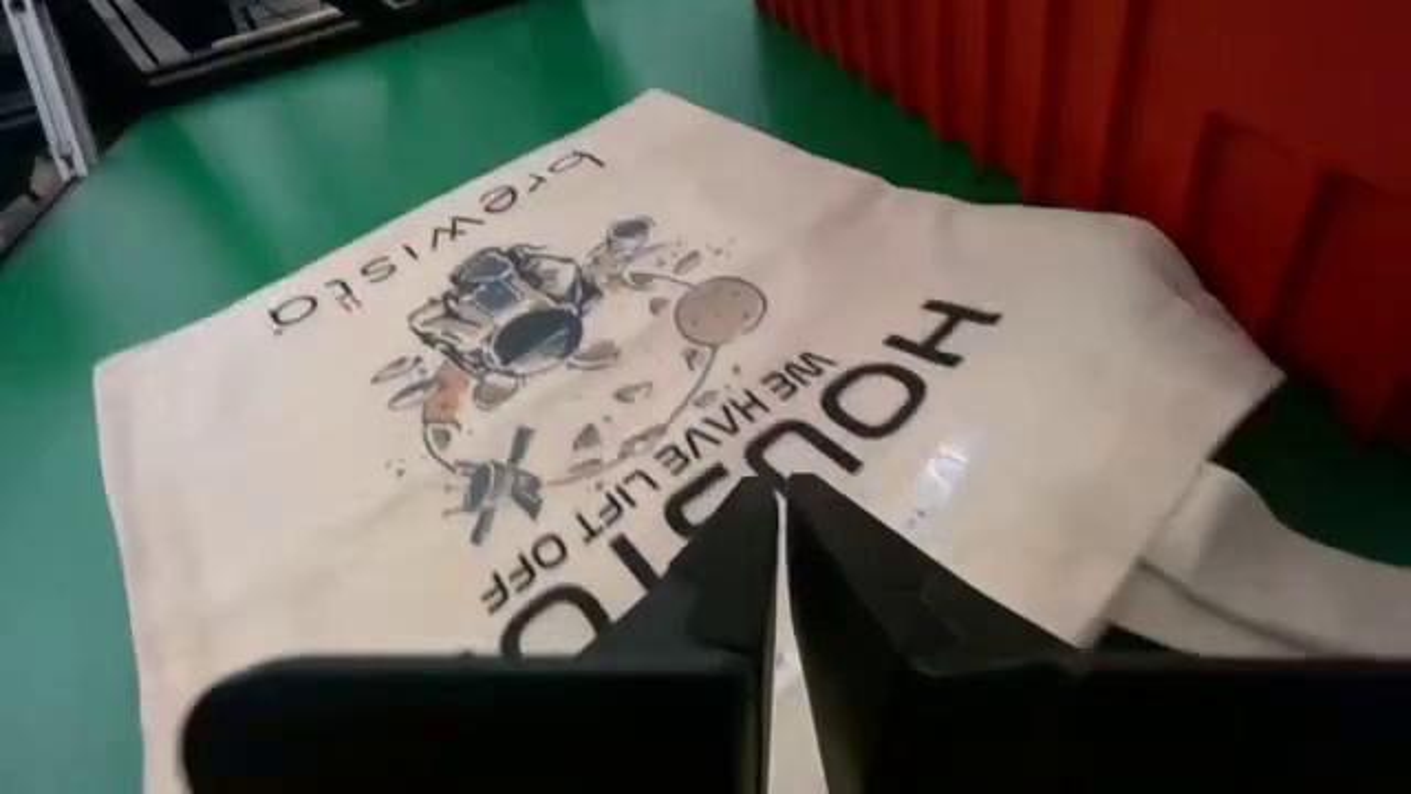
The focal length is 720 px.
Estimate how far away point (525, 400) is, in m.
0.251
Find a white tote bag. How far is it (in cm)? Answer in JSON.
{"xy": [428, 448], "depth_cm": 24.3}
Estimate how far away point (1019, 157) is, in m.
0.275
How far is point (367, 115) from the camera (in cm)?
48.5
